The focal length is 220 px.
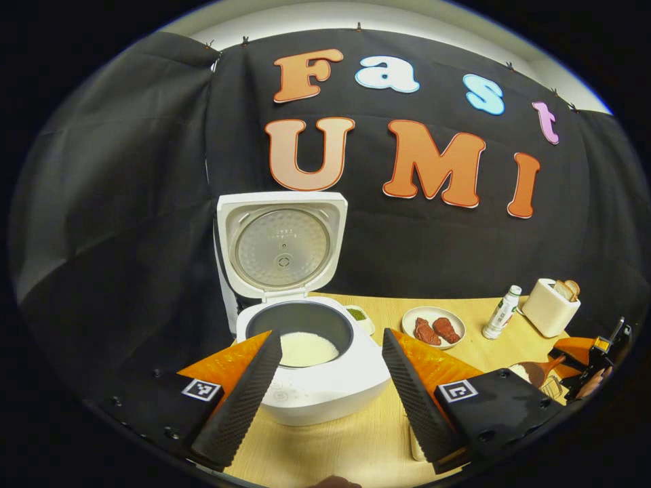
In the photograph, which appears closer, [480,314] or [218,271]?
[480,314]

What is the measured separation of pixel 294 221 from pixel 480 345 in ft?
2.035

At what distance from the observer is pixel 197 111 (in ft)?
2.036

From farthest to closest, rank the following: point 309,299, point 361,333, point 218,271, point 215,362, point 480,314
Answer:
point 218,271
point 480,314
point 309,299
point 361,333
point 215,362

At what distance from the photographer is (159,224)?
578 mm

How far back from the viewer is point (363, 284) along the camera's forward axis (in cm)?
80.8

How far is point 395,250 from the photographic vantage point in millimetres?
731

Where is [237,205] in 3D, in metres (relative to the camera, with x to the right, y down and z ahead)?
(-0.144, -0.073, 0.329)

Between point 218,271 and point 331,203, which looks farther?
point 218,271

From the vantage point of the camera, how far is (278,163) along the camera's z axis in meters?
0.745

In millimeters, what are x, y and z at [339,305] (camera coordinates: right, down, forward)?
(31, 157, 469)

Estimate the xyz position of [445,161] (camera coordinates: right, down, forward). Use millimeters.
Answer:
(384, -305, 577)

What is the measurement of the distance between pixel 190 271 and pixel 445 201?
99.9 centimetres

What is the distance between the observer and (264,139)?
747 millimetres

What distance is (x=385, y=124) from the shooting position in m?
0.588

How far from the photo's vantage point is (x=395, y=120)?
56.8 cm

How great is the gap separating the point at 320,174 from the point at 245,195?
426 mm

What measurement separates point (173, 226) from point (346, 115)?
74.9 centimetres

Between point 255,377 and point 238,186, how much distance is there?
2.885 ft

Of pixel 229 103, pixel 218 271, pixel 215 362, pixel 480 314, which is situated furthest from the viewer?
pixel 218 271

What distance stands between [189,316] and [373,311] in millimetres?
733

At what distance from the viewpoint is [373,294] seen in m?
0.819
